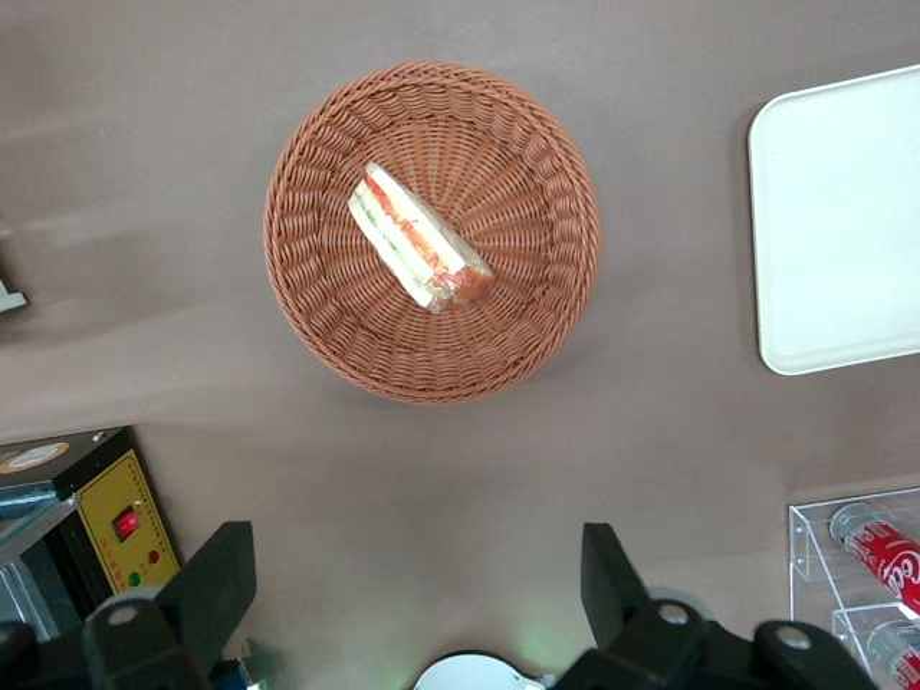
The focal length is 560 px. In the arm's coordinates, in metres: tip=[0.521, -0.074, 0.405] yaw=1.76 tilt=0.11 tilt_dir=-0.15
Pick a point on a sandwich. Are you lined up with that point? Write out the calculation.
Sandwich: at (421, 242)
Spot straight below the gripper: (463, 300)
Gap right in the image: about -0.029 m
Gap up in the image: about 0.062 m
Image right, in the arm's axes = (cos(yaw), sin(yaw)) = (cos(1.76), sin(1.76)) = (-0.188, 0.982)
Image up, in the arm's axes = (-sin(yaw), cos(yaw)) = (-0.982, -0.188)
Move = gap right * image right + gap up * image up = -0.029 * (-0.188, 0.982) + 0.062 * (-0.982, -0.188) = (-0.055, -0.040) m
Goal = tip + move = (0.521, -0.074) + (-0.055, -0.040) = (0.466, -0.114) m
Distance to move = sqrt((-0.055)^2 + (-0.040)^2) = 0.068 m
Lined up (within 0.02 m)? 0.068 >= 0.02, so no
